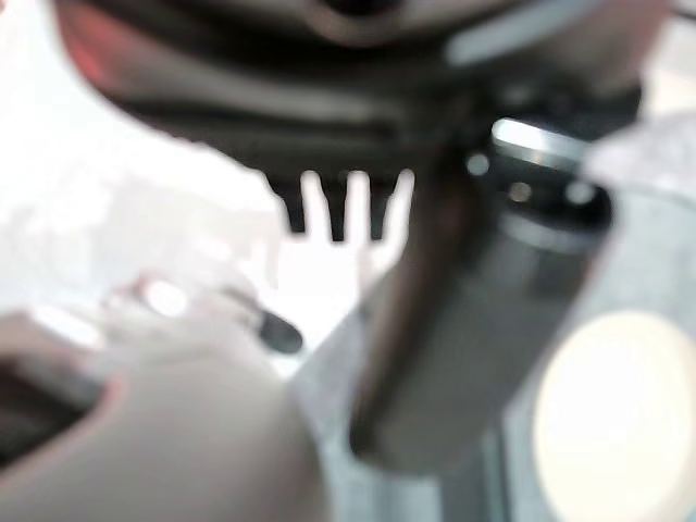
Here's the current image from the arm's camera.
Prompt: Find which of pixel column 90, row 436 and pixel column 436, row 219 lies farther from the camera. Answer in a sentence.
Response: Between pixel column 90, row 436 and pixel column 436, row 219, the greater distance from the camera belongs to pixel column 90, row 436.

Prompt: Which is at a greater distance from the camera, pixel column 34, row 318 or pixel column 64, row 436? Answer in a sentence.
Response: Between pixel column 64, row 436 and pixel column 34, row 318, the one that lies farther from the camera is pixel column 34, row 318.

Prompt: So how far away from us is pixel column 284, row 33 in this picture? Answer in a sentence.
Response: The distance from the camera to pixel column 284, row 33 comes out to 4.2 centimeters.

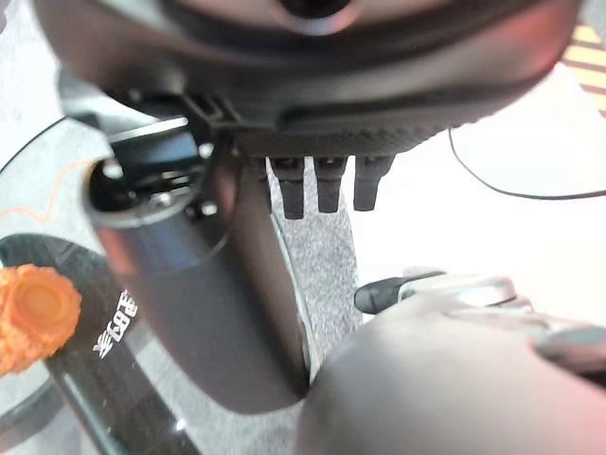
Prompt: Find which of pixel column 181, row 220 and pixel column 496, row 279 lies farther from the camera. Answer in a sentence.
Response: Between pixel column 181, row 220 and pixel column 496, row 279, the greater distance from the camera belongs to pixel column 496, row 279.

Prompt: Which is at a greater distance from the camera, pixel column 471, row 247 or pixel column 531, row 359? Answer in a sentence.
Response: Between pixel column 531, row 359 and pixel column 471, row 247, the one that lies farther from the camera is pixel column 471, row 247.

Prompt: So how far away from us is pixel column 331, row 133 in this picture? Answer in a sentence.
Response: The distance from the camera to pixel column 331, row 133 comes out to 6.3 centimeters.

